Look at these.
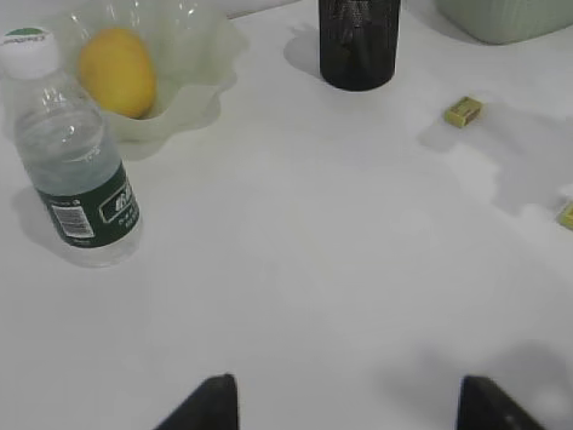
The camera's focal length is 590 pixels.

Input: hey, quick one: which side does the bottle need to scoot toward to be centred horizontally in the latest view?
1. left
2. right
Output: 2
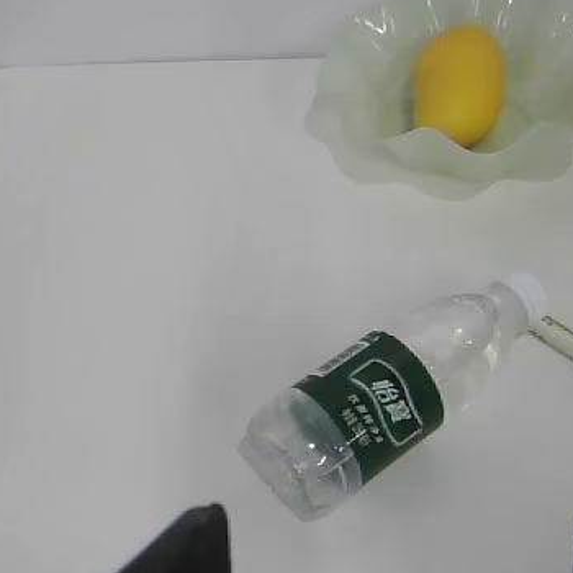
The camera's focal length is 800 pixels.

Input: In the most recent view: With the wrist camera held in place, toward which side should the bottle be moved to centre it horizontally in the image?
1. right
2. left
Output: 2
